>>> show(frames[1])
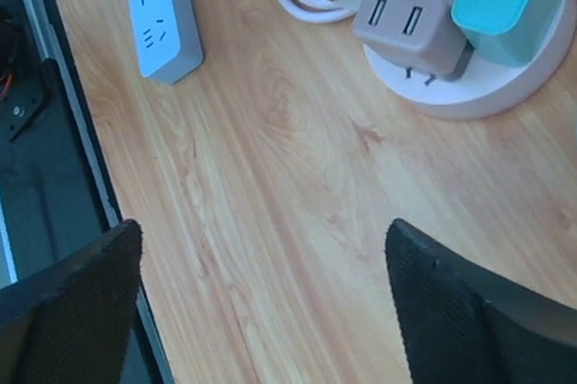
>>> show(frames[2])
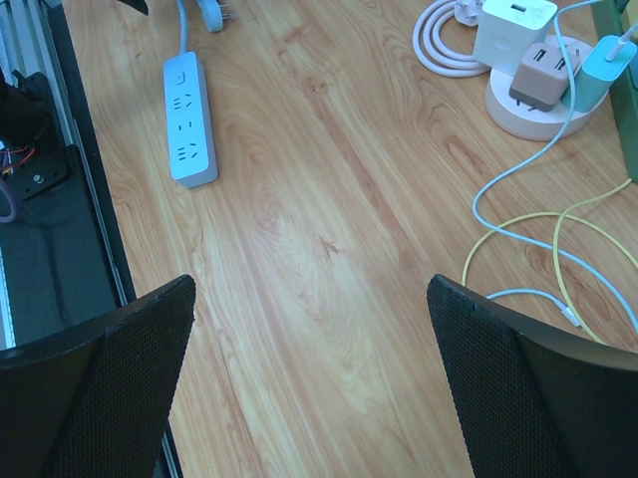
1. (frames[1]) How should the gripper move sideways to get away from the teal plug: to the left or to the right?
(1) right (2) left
(2)
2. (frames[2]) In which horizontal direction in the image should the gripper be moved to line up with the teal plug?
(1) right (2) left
(1)
